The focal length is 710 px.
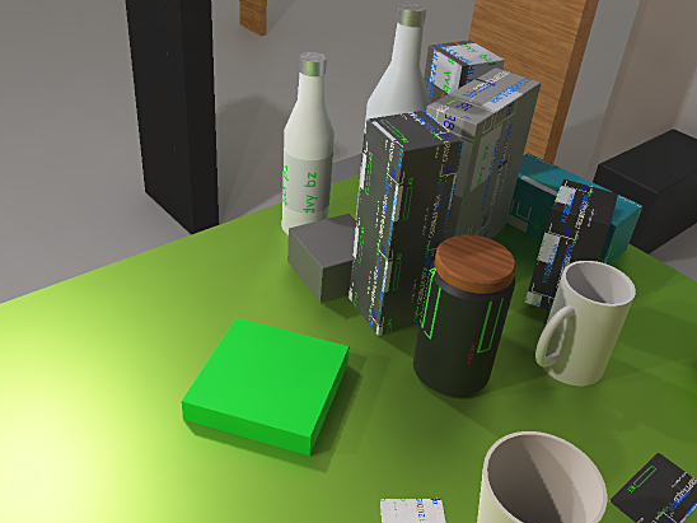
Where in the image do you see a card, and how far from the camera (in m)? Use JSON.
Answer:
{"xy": [660, 496], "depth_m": 0.639}

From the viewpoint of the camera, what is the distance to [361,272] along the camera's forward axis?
30.71 inches

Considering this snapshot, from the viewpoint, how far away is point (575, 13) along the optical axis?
2.03 m

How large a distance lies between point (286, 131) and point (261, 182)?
1.74m

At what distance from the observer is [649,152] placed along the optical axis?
2.37 metres

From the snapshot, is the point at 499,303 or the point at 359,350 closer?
the point at 499,303

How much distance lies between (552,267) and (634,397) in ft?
0.54

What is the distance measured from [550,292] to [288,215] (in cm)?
33.4

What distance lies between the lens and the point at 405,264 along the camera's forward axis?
2.403 ft

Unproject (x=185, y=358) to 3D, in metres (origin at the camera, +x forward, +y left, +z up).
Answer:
(0.734, 0.166, -0.098)

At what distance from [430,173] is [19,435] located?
44.0 centimetres

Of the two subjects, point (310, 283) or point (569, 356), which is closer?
point (569, 356)

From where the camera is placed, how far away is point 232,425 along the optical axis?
654 mm

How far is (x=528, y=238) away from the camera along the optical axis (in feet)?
3.14

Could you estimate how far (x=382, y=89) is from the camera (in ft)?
2.60

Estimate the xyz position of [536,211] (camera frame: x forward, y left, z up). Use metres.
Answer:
(0.940, -0.249, 0.066)

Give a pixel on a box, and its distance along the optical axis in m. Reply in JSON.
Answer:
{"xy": [401, 215], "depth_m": 0.689}

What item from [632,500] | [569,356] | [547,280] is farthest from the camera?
[547,280]

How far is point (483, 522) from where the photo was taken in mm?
522
